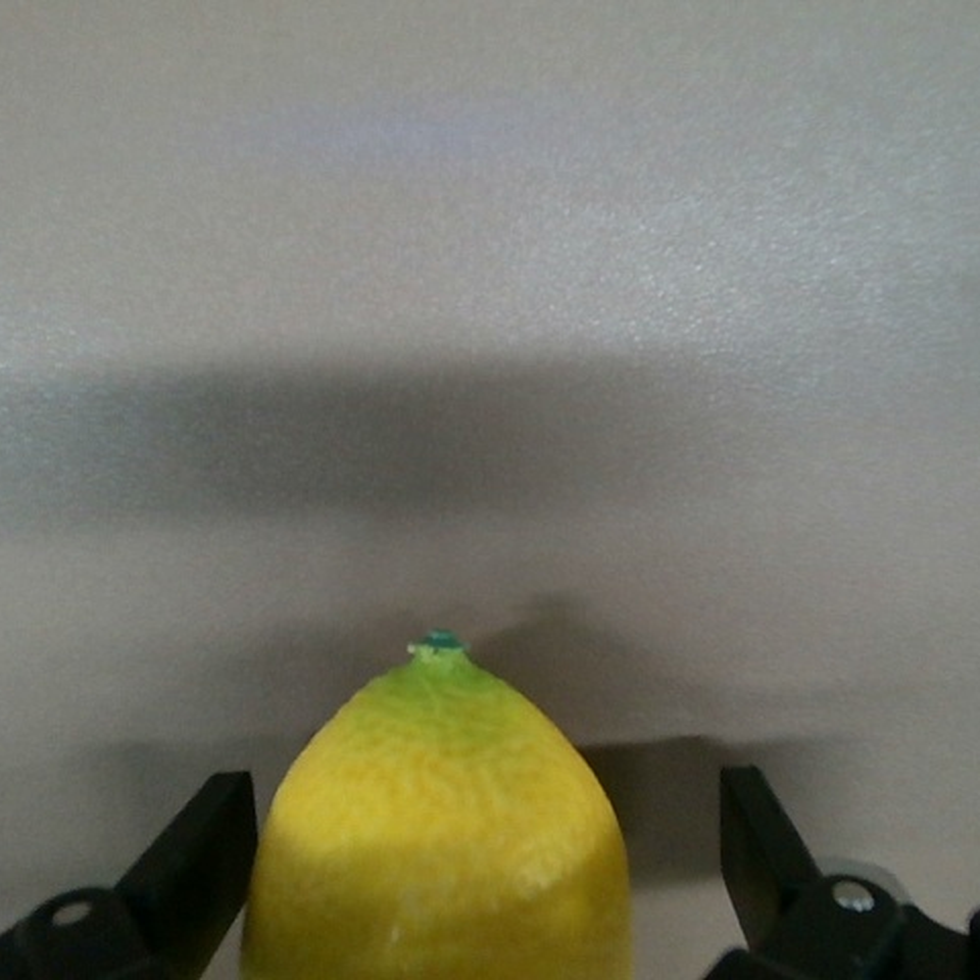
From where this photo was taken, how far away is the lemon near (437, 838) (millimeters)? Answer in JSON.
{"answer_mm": 107}
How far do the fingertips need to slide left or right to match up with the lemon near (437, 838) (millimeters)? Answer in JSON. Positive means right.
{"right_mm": -4}
